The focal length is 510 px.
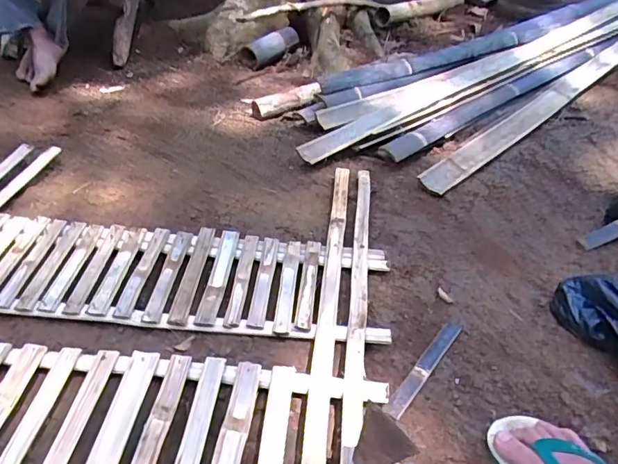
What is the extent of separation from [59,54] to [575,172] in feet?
4.750

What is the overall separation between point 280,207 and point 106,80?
2.933 ft

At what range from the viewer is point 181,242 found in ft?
2.961

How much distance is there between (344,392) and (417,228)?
424mm

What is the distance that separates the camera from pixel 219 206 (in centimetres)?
104.6

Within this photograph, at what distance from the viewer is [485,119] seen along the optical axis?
1.314 meters

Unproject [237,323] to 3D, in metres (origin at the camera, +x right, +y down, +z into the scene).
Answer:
(-0.111, 0.141, 0.784)

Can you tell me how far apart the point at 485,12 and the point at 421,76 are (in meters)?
0.722

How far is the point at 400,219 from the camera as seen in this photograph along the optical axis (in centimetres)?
101.7

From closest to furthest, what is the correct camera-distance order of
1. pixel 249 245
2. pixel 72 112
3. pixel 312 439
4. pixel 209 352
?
pixel 312 439 → pixel 209 352 → pixel 249 245 → pixel 72 112

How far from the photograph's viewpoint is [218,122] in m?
1.365

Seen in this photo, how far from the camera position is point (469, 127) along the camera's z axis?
1295mm

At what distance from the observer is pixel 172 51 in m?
2.025

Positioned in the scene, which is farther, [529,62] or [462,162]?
[529,62]

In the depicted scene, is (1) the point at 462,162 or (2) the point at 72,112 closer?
(1) the point at 462,162

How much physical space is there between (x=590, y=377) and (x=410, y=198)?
0.482 meters

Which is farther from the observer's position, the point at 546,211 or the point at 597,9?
the point at 597,9

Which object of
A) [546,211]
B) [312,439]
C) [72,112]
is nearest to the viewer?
[312,439]

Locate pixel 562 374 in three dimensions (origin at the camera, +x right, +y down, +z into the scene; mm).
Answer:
(379, 212, 759)

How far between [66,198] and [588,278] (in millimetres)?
971

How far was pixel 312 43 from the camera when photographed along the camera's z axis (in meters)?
1.896

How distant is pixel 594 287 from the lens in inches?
32.17

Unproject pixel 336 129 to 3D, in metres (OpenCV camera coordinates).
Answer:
(0.065, -0.244, 1.211)
